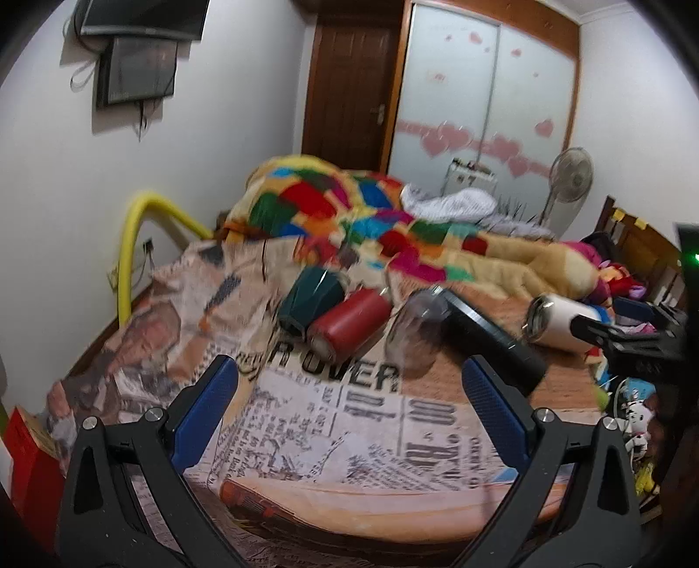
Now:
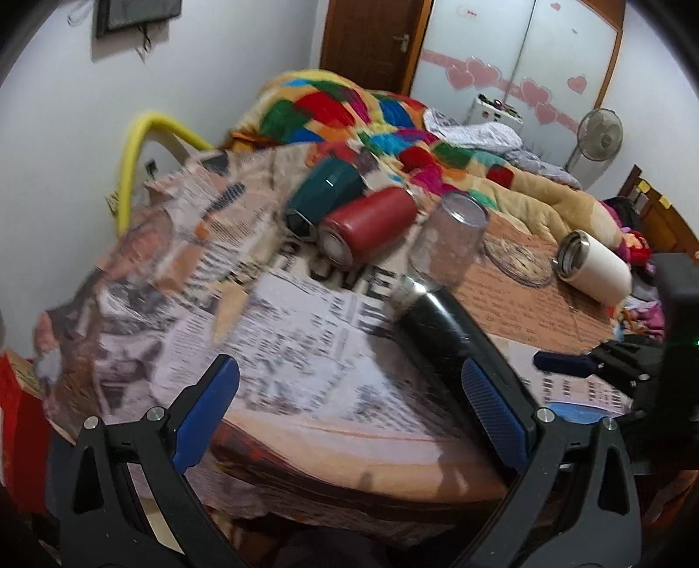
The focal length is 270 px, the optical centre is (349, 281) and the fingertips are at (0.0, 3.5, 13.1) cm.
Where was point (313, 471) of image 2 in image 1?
[315, 522]
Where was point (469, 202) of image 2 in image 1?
[431, 297]
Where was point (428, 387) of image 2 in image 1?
[406, 453]
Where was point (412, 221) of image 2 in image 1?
[387, 318]
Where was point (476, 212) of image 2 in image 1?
[437, 306]
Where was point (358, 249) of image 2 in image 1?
[340, 349]
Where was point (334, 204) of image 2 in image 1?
[319, 307]
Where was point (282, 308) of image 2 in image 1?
[282, 398]
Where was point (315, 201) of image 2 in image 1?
[303, 307]
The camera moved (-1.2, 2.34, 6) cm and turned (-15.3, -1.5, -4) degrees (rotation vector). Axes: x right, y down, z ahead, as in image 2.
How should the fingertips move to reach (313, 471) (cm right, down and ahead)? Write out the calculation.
Same point in image 1: (315, 522)
Lens distortion: too large to triangulate
Estimated depth: about 16.5 cm
Right of the camera: about -2.7 cm
Down from the camera: about 14.3 cm
Offset = (right, down, depth) - fingertips = (-2.7, 14.3, 16.5) - (0.0, 3.5, 13.1) = (-2.7, 10.8, 3.4) cm
Between the fingers? no
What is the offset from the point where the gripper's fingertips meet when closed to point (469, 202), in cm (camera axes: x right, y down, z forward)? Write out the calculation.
Same point in image 1: (431, 297)
Lens distortion: too large to triangulate
Estimated depth: about 24.9 cm
Right of the camera: about 12.3 cm
Down from the camera: about -8.2 cm
Offset = (right, down, depth) - fingertips = (12.3, -8.2, 24.9) - (0.0, 3.5, 13.1) = (12.3, -11.7, 11.8) cm
Between the fingers? no
